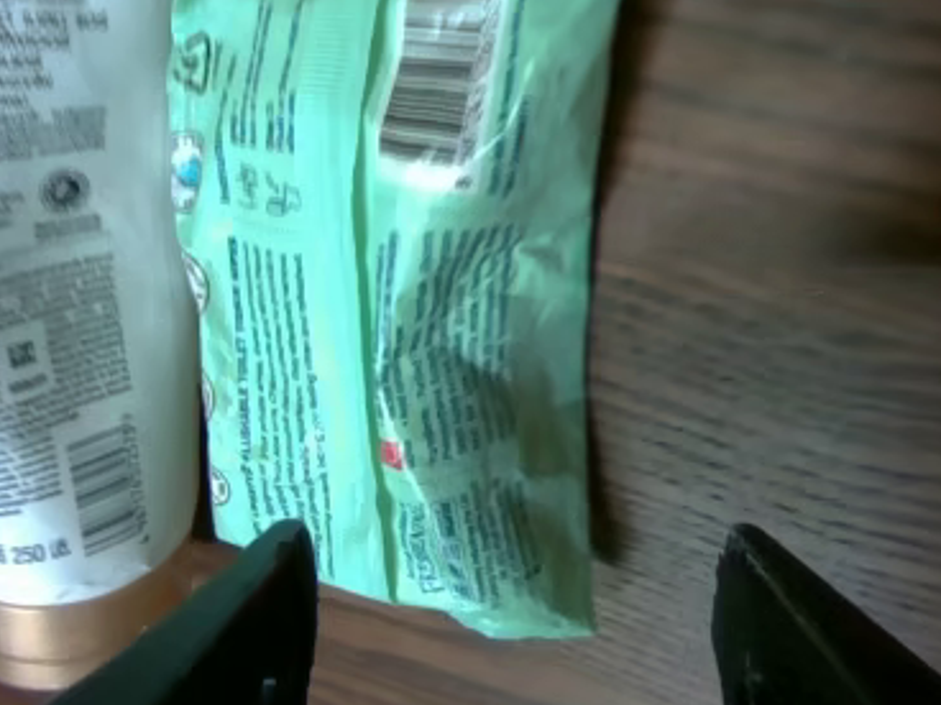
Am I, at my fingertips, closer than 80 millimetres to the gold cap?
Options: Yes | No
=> No
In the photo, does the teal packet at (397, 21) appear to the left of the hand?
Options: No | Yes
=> Yes
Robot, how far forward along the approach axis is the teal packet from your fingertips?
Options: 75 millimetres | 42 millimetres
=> 42 millimetres
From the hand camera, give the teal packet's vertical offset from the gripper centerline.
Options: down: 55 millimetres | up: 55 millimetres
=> up: 55 millimetres
